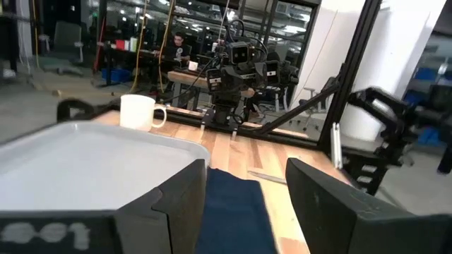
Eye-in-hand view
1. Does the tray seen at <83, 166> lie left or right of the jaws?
Left.
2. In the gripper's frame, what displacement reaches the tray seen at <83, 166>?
277 mm to the left / 151 mm down / 273 mm forward.
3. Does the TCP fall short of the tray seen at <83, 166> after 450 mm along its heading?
No.
